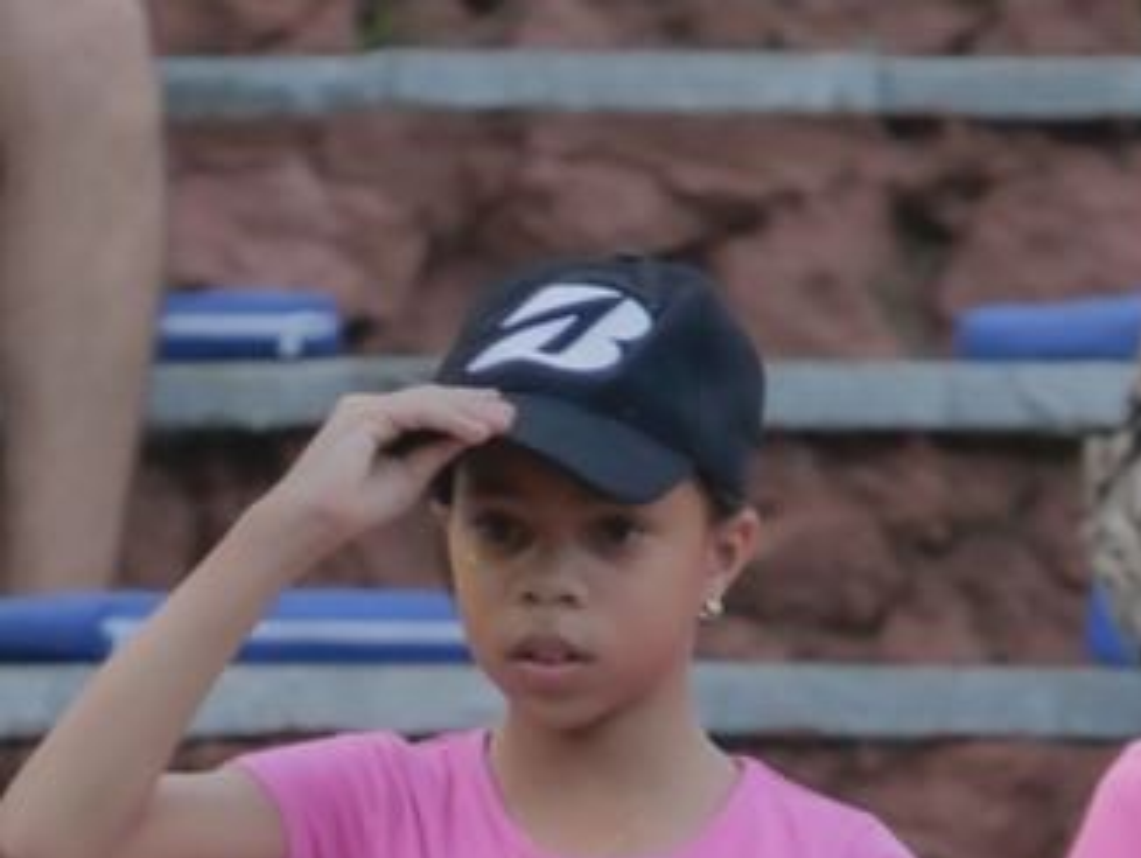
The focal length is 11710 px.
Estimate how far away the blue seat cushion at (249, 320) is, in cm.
1100.0
